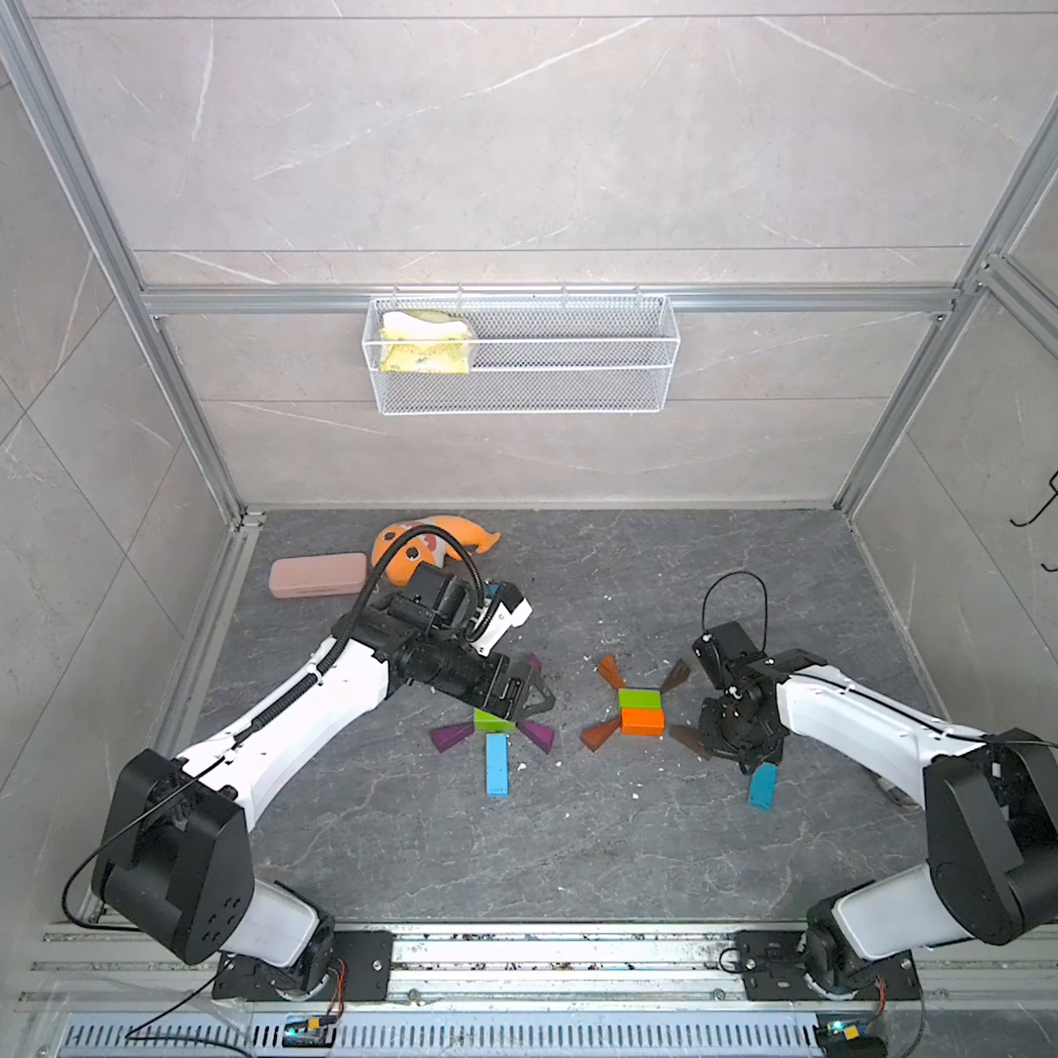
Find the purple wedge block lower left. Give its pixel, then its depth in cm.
(443, 736), 91.9 cm
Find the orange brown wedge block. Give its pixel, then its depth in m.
(607, 667), 0.988 m
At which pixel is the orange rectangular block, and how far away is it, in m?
(635, 721), 0.917 m
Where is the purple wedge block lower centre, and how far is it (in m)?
(544, 737), 0.920 m
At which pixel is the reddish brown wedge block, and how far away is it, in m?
(594, 736), 0.912 m
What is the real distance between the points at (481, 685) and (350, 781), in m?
0.315
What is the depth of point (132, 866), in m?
0.443
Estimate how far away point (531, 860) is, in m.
0.831
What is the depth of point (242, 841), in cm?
43.3
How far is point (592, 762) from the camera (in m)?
0.910
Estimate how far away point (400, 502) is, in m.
1.261
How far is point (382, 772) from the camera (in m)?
0.906
